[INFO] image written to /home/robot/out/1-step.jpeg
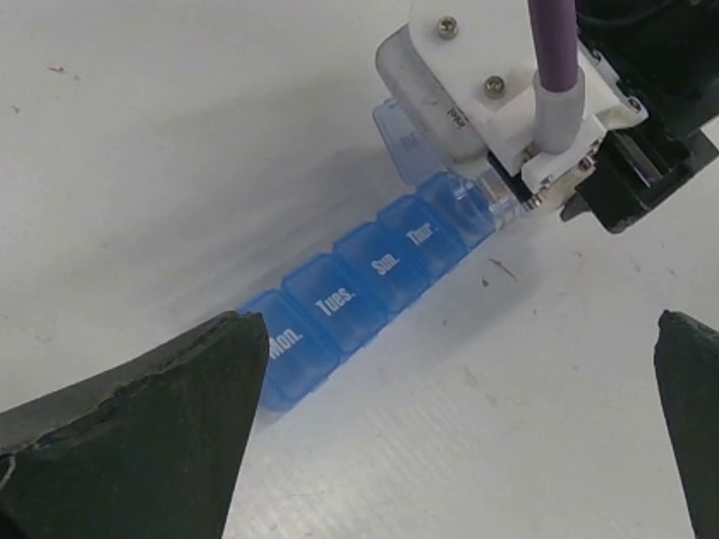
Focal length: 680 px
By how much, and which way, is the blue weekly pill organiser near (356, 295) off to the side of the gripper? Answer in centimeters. For the blue weekly pill organiser near (356, 295): 4.0cm left.
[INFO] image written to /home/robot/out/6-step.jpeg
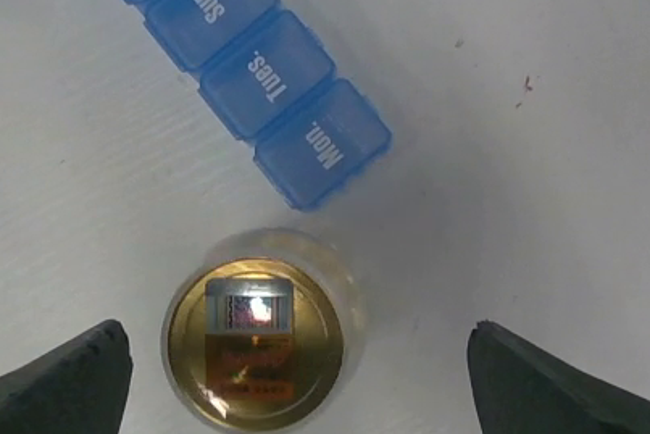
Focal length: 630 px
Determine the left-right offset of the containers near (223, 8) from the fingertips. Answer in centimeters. Roughly 2.5cm left for the containers near (223, 8).
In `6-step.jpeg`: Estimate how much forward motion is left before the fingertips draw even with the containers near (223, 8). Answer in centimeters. Estimated 10.7cm.
